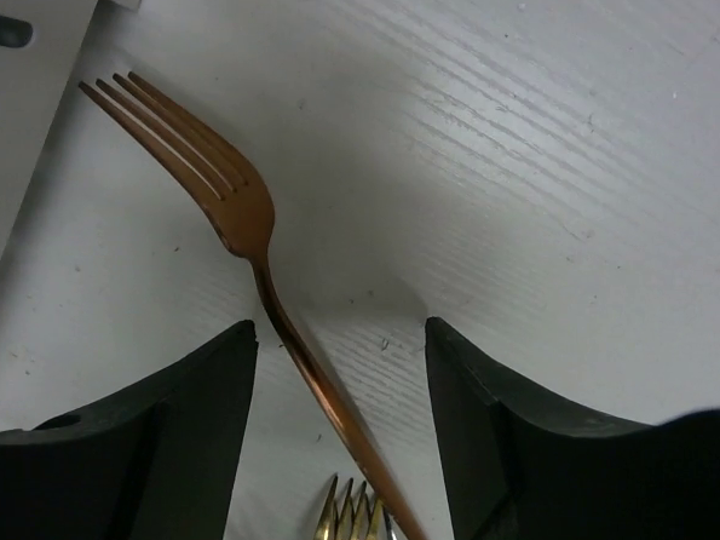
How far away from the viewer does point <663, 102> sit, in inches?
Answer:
5.2 in.
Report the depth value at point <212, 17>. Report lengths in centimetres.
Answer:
12.8 cm.
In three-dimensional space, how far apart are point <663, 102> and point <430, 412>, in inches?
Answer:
4.7 in.
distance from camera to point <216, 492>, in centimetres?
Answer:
10.6 cm.
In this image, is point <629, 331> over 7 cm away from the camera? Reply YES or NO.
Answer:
YES.
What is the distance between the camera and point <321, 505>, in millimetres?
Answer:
183 mm.
